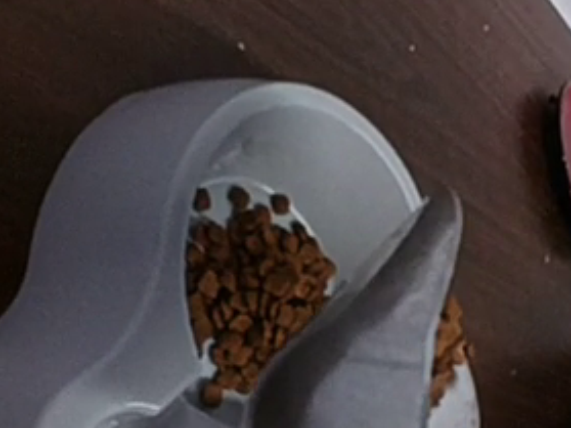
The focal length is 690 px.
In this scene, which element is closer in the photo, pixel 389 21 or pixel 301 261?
pixel 301 261

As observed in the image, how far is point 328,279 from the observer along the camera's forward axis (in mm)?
280

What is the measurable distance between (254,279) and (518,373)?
255 mm

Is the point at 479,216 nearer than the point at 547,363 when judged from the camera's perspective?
Yes

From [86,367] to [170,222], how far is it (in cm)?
4.5

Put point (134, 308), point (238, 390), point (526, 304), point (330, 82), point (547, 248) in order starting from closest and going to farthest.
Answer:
point (134, 308) < point (238, 390) < point (330, 82) < point (526, 304) < point (547, 248)

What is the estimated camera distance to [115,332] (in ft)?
0.531

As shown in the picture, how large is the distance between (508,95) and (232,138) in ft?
1.085

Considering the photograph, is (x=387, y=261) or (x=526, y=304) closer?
(x=387, y=261)

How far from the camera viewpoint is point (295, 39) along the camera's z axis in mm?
314

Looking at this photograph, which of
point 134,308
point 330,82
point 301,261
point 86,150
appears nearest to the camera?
point 134,308

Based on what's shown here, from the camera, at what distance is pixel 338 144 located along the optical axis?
251 mm

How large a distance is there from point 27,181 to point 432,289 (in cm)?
14.2

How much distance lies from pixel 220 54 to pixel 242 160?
0.055 m

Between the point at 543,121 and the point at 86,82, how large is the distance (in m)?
0.415

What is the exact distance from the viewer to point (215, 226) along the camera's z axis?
237 millimetres

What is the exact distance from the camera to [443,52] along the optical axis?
42.4 cm

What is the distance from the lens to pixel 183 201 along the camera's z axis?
182 mm

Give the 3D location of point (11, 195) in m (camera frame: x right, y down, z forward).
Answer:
(-0.083, -0.006, 0.198)

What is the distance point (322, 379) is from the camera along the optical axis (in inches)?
3.96

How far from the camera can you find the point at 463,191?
0.405 m

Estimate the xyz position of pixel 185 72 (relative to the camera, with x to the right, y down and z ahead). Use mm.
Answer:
(-39, -54, 260)

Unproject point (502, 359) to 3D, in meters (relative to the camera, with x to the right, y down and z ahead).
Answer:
(0.133, 0.090, 0.404)
